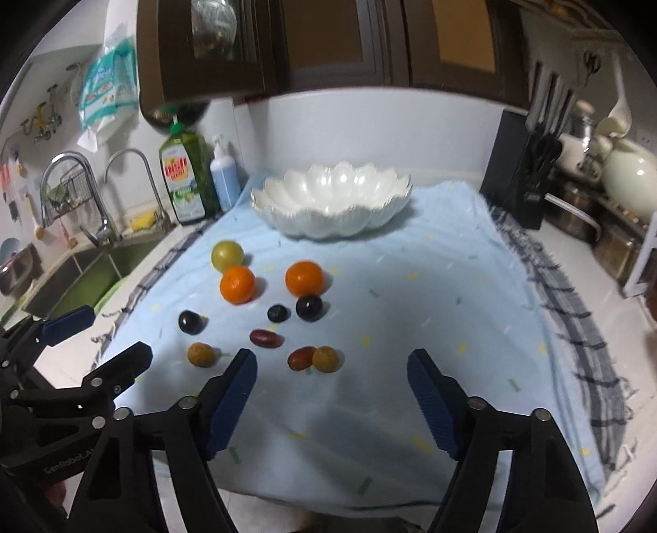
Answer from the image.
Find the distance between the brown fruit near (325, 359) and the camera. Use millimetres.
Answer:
203 millimetres
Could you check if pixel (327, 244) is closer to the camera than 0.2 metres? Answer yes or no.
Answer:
no
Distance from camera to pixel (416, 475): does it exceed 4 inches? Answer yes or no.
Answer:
yes
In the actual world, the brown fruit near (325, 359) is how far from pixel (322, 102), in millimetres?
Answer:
512 millimetres
